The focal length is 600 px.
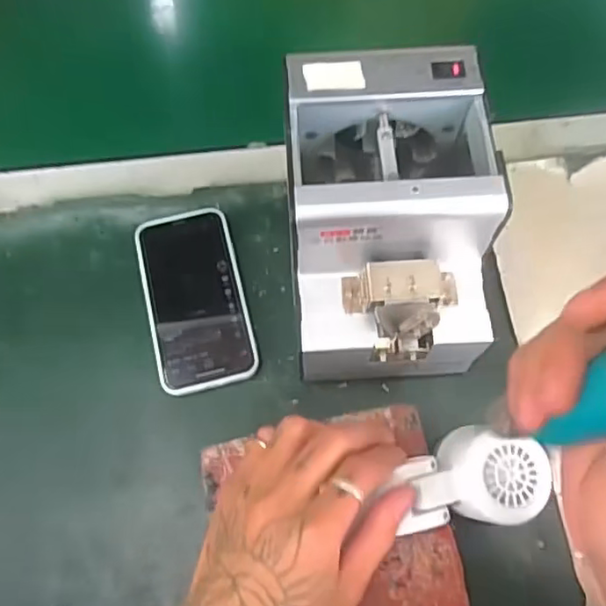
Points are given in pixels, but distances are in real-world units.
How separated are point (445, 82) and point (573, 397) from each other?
0.746 ft

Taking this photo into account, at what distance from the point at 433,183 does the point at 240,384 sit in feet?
0.672

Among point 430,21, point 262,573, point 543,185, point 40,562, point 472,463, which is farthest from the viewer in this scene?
point 430,21

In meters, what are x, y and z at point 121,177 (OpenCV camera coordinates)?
(-0.157, -0.108, 0.521)

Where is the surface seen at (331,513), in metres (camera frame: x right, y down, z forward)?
(0.015, 0.108, 0.308)

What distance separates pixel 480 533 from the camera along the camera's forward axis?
398 millimetres

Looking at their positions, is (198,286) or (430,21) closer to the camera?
(198,286)

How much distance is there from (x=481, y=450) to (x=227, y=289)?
0.722ft

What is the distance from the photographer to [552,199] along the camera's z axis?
0.517 metres

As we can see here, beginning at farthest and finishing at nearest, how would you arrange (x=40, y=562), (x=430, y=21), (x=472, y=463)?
(x=430, y=21), (x=40, y=562), (x=472, y=463)

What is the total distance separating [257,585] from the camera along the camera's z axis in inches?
11.86

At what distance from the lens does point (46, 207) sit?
19.60 inches

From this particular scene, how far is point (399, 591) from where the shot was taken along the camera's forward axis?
35.8 cm

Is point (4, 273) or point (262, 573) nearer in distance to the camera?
point (262, 573)

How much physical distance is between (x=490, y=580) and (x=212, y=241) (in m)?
0.316

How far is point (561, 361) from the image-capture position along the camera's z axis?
225 millimetres

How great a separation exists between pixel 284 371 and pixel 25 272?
0.738 ft

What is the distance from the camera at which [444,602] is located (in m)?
0.356

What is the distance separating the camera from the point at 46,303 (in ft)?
1.568

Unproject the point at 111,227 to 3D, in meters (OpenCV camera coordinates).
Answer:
(-0.160, -0.062, 0.500)

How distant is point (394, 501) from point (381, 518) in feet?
0.041

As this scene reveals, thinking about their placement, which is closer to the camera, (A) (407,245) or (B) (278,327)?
(A) (407,245)

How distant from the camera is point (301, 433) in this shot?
339 mm
